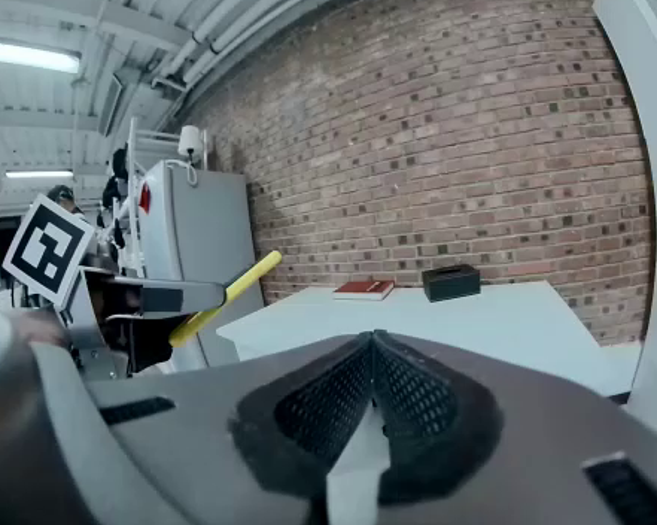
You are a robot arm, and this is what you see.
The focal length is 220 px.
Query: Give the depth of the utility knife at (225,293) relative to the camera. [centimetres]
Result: 23.2 centimetres
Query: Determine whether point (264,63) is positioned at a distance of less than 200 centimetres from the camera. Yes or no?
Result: yes
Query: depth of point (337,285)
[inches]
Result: 48.0 inches
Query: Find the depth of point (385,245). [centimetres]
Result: 101.2 centimetres
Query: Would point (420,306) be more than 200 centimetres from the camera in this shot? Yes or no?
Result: no
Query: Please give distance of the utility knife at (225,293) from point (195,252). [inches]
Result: 43.4 inches
